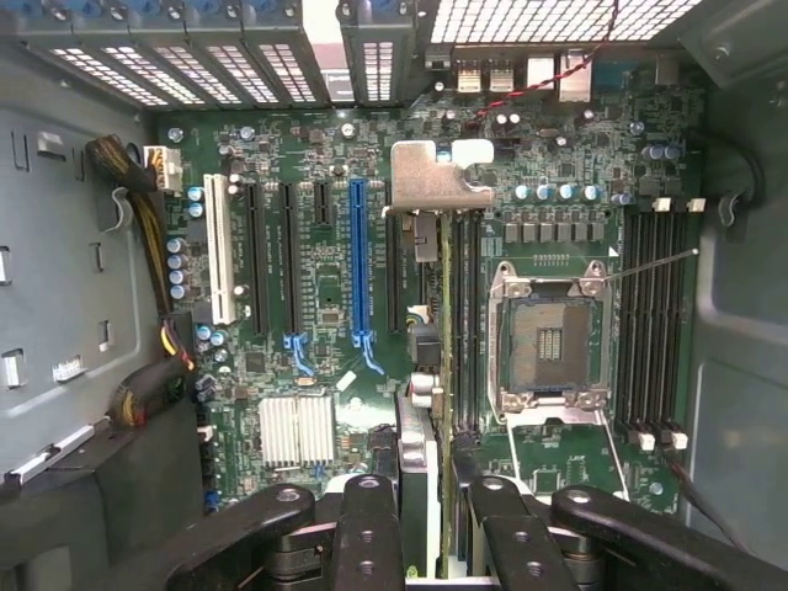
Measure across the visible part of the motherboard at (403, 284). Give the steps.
True size ≈ 31.8 cm
Edges: (171, 283), (692, 287)
Apparent size = √((692 − 171)² + (287 − 283)²) = 521 px
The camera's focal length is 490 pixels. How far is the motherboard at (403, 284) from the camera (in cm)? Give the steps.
Depth = focal length × true size / apparent size = 490 × 31.8 / 521 = 29.9 cm
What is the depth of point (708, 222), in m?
0.289
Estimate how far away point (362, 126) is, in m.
0.283
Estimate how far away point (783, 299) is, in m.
0.237
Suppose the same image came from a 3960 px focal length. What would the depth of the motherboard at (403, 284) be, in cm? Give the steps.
Depth = focal length × true size / apparent size = 3960 × 31.8 / 521 = 241.7 cm
